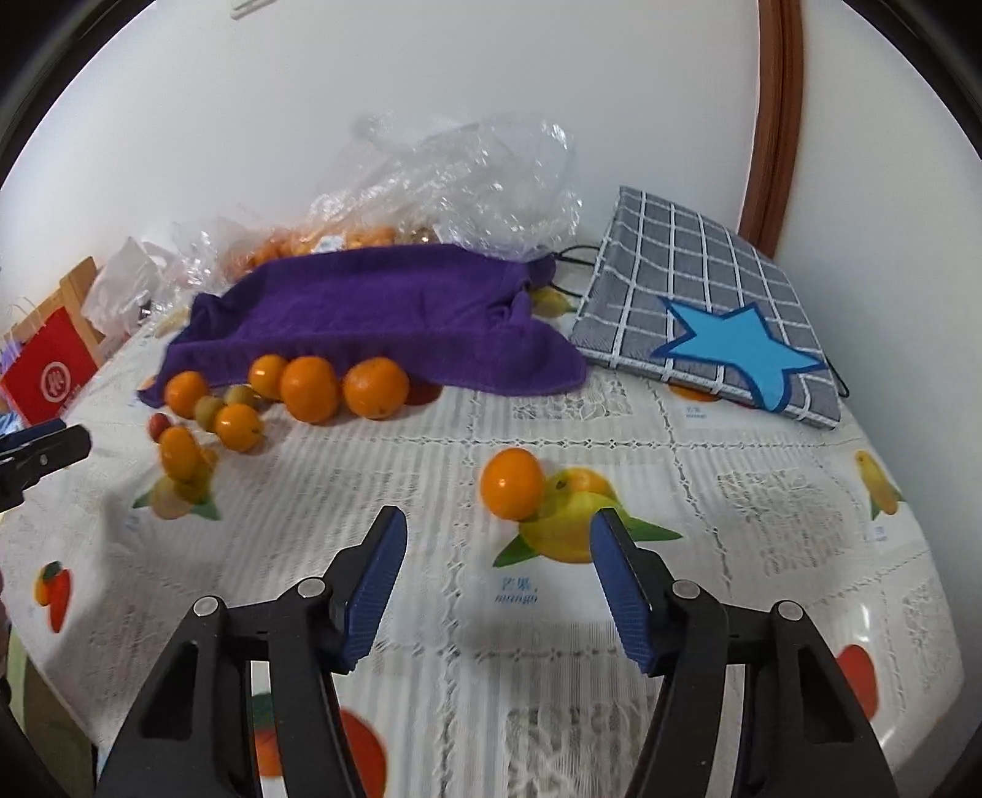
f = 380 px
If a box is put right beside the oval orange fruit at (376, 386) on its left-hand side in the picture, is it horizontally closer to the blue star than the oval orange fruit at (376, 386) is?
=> no
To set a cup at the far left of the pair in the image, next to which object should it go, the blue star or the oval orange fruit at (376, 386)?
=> the oval orange fruit
